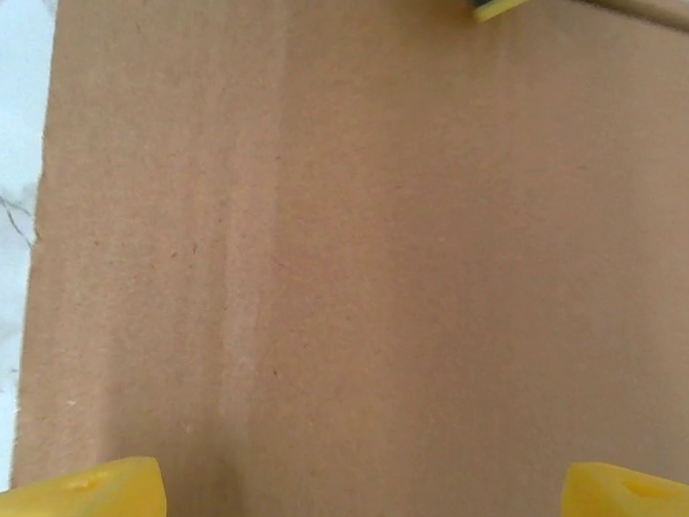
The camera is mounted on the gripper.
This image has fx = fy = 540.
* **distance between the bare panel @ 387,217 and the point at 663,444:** 0.104 m
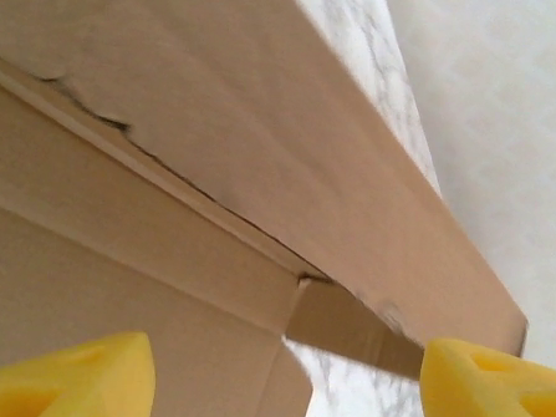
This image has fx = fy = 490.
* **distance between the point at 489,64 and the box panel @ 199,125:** 0.409 m
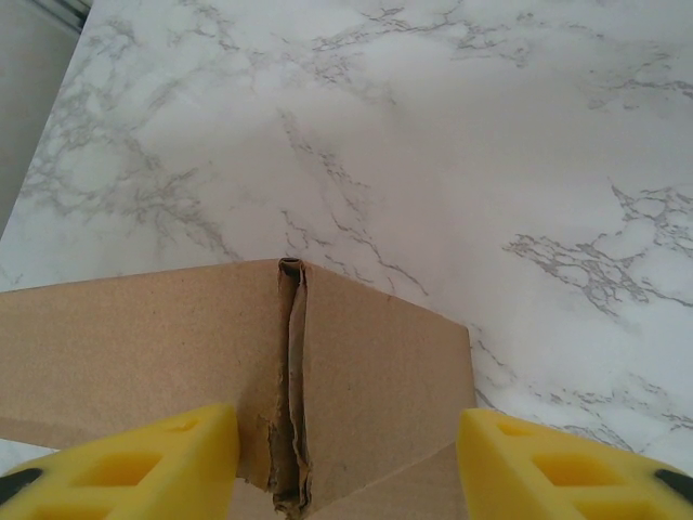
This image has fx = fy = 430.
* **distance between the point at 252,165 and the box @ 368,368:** 0.246 m
